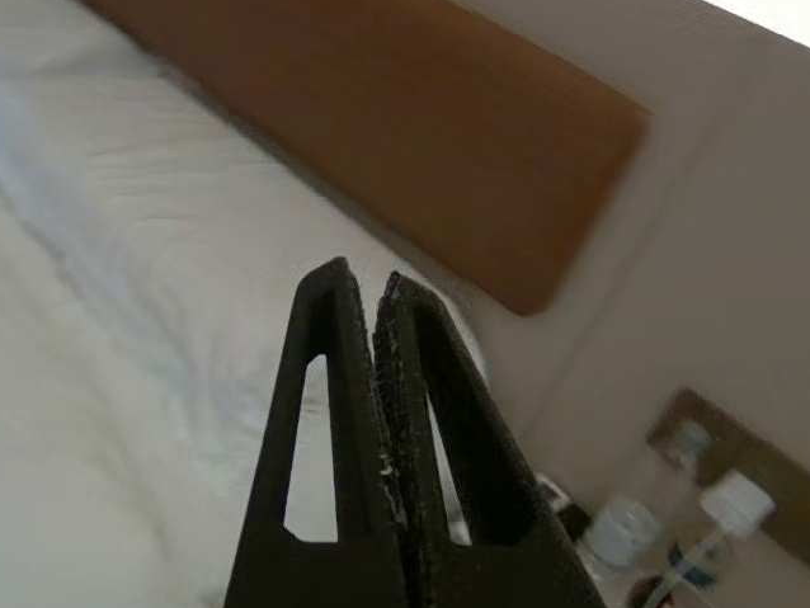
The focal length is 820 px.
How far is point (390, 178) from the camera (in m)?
1.198
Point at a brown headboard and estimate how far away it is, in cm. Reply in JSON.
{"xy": [458, 130], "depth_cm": 109.4}
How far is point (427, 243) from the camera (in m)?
1.180
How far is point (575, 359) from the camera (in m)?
1.075
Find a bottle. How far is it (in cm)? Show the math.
Position in the image: (645, 504)
Edges: (603, 560), (700, 424)
Span in pixels = sqrt((700 - 603)^2 + (560 - 424)^2) = 167 px
Actual span: about 21.1 cm
Distance = focal length * actual span / span in pixels = 820 * 21.1 / 167 = 103.6 cm
